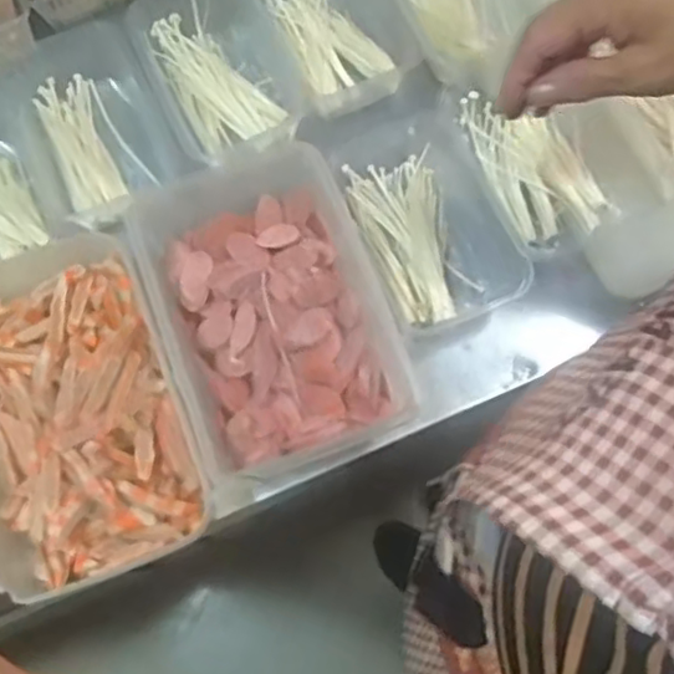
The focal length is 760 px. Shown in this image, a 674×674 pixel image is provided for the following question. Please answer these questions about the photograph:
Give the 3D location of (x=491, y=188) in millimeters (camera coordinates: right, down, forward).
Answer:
(114, -111, 577)

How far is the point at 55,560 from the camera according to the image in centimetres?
50.8

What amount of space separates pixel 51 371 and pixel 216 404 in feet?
0.391

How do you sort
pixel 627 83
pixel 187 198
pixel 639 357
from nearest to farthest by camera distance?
pixel 639 357
pixel 627 83
pixel 187 198

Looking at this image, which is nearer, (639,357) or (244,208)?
(639,357)

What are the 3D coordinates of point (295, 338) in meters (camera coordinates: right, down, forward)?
(-0.030, 0.001, 0.530)

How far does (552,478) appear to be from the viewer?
26.2cm

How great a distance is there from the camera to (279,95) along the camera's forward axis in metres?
0.620

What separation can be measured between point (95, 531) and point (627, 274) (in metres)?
0.425

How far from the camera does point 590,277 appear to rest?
584 millimetres

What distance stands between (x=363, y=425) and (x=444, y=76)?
10.84 inches

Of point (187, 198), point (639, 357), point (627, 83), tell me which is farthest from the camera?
point (187, 198)

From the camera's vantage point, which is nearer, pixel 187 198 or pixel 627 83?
pixel 627 83

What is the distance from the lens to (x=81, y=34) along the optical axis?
607mm

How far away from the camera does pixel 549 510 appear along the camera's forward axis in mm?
251

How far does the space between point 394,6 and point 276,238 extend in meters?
0.211

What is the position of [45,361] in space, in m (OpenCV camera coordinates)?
(-0.205, 0.017, 0.526)

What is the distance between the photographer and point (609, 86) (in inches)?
15.61

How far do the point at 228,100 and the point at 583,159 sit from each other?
277 millimetres

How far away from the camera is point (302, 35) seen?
618 mm

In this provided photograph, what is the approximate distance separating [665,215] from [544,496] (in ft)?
1.264

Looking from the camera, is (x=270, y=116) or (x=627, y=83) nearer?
(x=627, y=83)

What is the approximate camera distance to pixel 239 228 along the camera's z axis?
0.567 metres
